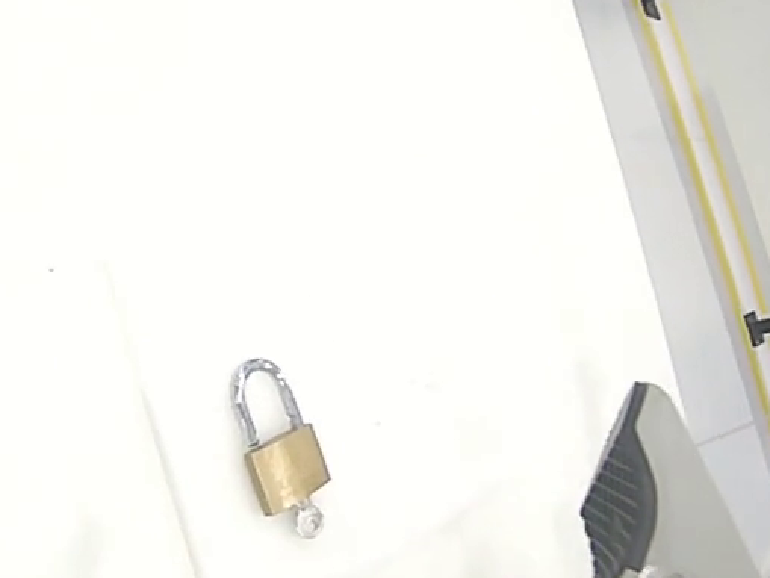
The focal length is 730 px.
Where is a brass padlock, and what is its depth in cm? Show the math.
Pixel: (285, 465)
Opposite edges: (251, 359), (310, 536)
Size in the image = √((310 − 251)² + (536 − 359)²) = 187 px
Real size ≈ 9.8 cm
Distance from the camera = focal length × real size / size in the image = 730 × 9.8 / 187 = 38.3 cm
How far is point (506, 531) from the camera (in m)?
0.50
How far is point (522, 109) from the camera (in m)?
0.62
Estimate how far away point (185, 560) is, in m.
0.34
